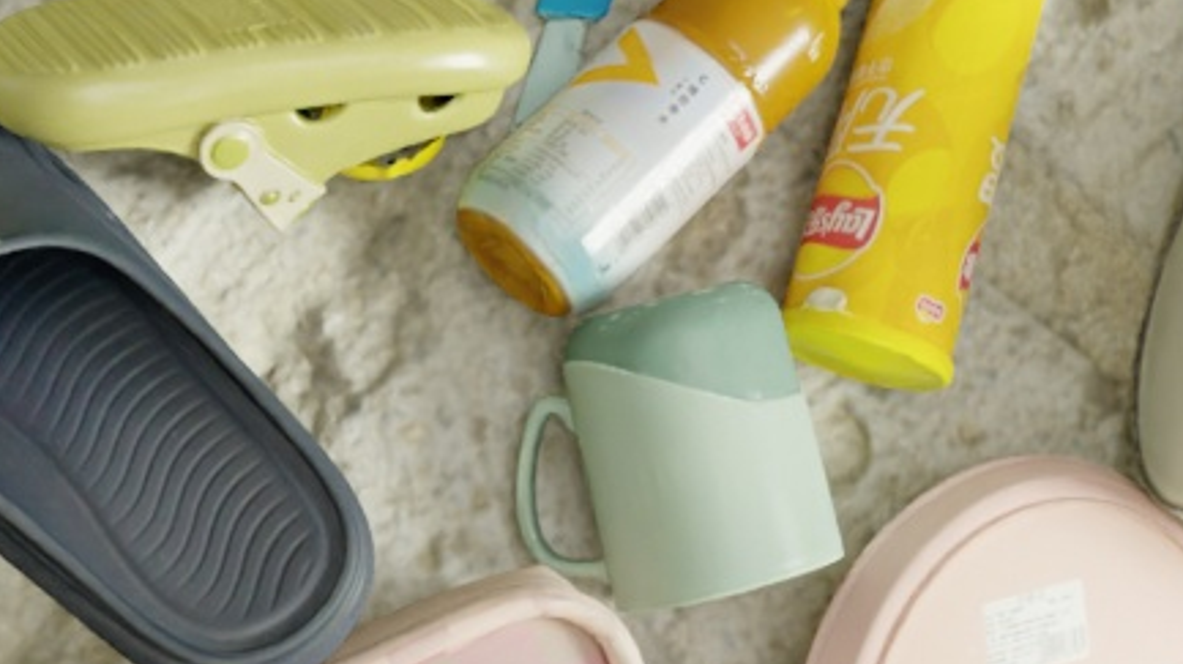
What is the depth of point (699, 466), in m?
0.868
